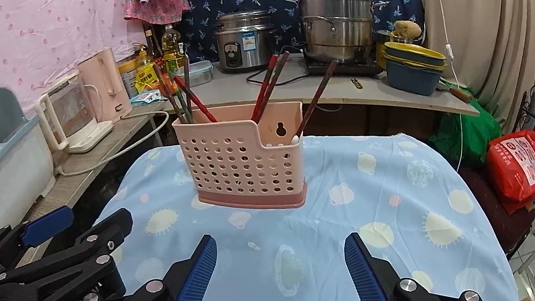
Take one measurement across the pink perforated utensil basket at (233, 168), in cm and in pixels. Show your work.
Physical span ≈ 16.1 cm
Opposite edges: (236, 105), (242, 207)
Span in the image = √((242 - 236)² + (207 - 105)²) = 102 px
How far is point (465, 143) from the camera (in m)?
0.70
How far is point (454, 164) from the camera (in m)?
0.74
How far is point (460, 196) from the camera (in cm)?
32.0
